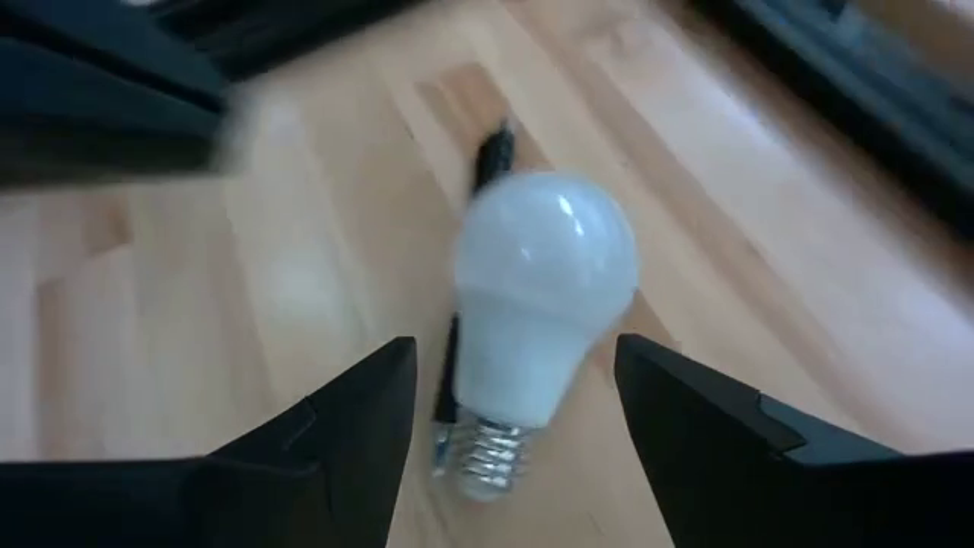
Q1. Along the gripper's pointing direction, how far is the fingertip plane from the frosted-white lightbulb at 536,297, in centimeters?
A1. 3.3

